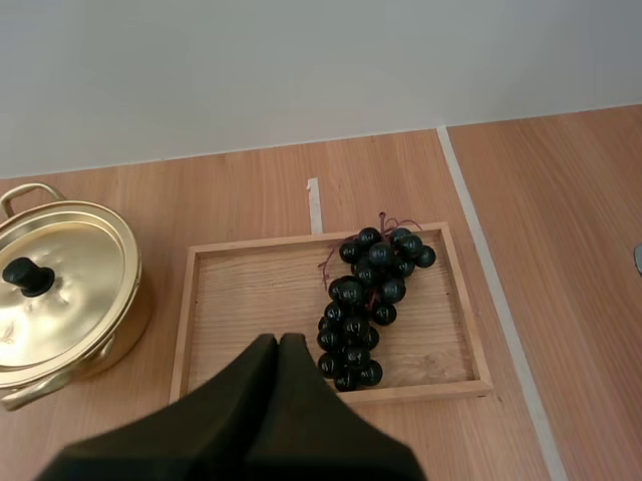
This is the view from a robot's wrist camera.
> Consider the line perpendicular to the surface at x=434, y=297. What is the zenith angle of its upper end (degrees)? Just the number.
1
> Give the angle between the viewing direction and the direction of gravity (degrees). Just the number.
31
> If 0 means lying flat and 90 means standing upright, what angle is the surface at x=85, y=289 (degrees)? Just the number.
9
